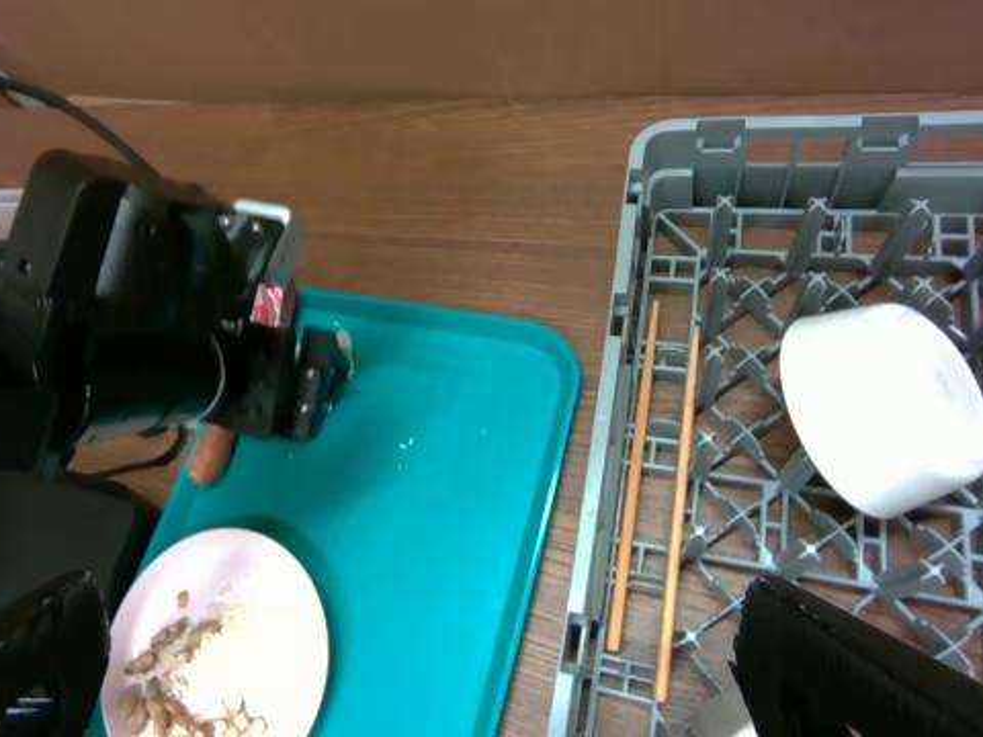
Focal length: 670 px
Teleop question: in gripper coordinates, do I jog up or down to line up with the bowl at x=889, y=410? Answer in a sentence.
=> In the end effector's frame, pointing straight at the bowl at x=889, y=410 requires the gripper to move down.
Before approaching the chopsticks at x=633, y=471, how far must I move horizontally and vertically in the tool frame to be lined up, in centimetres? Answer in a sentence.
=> Aligning the claw with the chopsticks at x=633, y=471 in the gripper's own frame takes 13.8cm right and 17.3cm down.
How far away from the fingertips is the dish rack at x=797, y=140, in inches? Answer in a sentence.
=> Measured from the fingertips, the dish rack at x=797, y=140 is 17.6in away.
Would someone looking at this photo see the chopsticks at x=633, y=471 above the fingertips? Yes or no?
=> Yes.
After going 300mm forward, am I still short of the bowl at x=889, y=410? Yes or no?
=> no
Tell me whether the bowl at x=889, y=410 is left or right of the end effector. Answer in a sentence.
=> Relative to the end effector, the bowl at x=889, y=410 falls on the right.
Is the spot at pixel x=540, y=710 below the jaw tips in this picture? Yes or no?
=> Yes.
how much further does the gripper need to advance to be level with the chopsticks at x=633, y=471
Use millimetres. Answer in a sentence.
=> The along-axis distance from the fingertips to the chopsticks at x=633, y=471 works out to 297mm.
